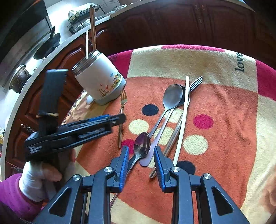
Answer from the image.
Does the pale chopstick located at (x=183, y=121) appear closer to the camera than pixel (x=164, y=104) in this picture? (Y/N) Y.
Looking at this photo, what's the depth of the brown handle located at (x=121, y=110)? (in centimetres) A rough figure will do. The camera is 23 cm from the brown handle located at (x=121, y=110).
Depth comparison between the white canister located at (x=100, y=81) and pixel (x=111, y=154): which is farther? Looks like the white canister located at (x=100, y=81).
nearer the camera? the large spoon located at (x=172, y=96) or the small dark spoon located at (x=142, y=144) The small dark spoon is nearer.
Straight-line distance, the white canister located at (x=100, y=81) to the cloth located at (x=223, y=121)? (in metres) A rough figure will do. It comes to 0.26 m.
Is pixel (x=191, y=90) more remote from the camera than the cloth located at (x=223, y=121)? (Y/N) Y.
